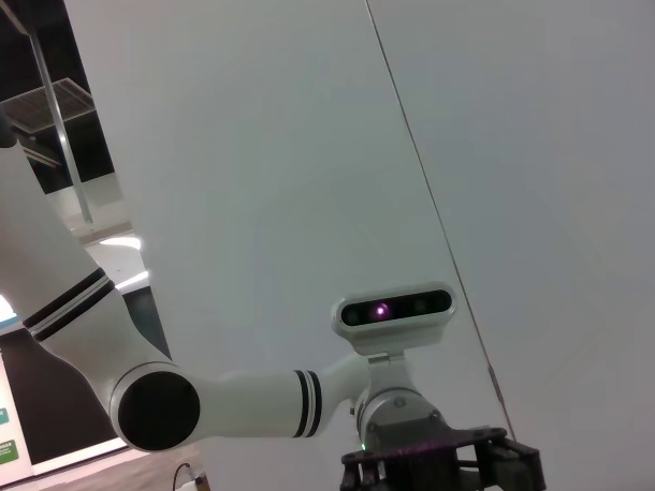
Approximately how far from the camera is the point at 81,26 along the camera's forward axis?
0.92 meters

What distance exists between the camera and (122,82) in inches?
35.54

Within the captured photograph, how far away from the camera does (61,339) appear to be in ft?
1.60

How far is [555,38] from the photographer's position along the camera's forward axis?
834mm

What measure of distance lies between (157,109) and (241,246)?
0.727 ft

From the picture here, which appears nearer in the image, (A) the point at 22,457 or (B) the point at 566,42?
(B) the point at 566,42

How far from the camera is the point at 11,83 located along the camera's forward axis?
3.10m

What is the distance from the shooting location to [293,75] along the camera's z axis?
2.872ft

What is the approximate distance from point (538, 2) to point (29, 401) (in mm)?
3509

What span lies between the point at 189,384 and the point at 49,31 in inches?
110.55

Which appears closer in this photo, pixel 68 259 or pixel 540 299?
pixel 68 259

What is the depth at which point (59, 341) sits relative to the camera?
1.599 ft

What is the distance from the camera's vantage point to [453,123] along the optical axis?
84.7 centimetres

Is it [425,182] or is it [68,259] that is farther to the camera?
[425,182]

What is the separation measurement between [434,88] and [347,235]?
22.4 cm

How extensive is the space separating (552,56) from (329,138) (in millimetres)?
305

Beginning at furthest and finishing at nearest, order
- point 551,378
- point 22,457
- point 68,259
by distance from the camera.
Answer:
1. point 22,457
2. point 551,378
3. point 68,259

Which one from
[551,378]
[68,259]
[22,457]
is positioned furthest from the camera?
[22,457]

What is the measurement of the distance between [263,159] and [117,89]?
22.7 cm

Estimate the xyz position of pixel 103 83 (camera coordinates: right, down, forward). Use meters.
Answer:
(-0.308, -0.224, 0.906)

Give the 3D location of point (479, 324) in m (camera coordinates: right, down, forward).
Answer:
(0.193, 0.101, 0.826)

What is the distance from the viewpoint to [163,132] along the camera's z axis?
2.923ft

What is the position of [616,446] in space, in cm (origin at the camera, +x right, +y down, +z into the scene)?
(35.3, 24.6, 79.7)
